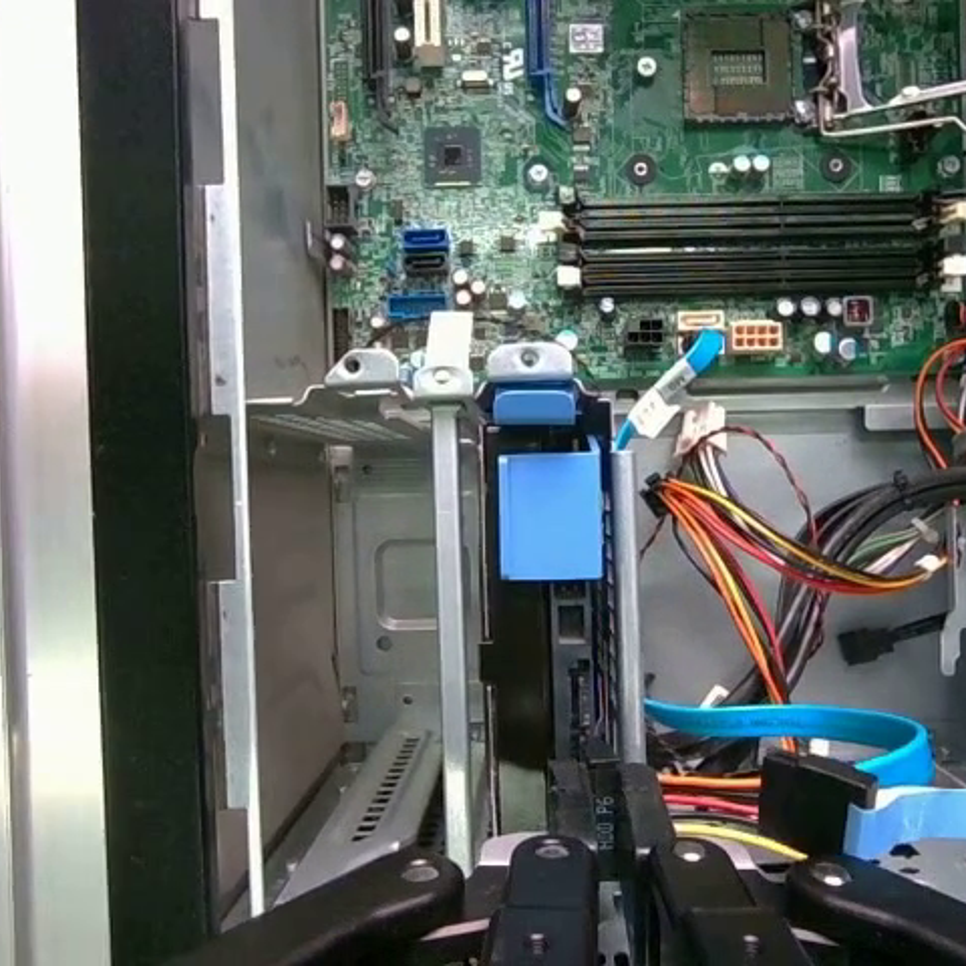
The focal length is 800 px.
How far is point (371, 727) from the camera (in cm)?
31.4
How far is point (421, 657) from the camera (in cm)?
31.6
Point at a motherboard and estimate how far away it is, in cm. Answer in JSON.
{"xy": [610, 180], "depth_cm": 30.0}
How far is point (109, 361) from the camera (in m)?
0.15
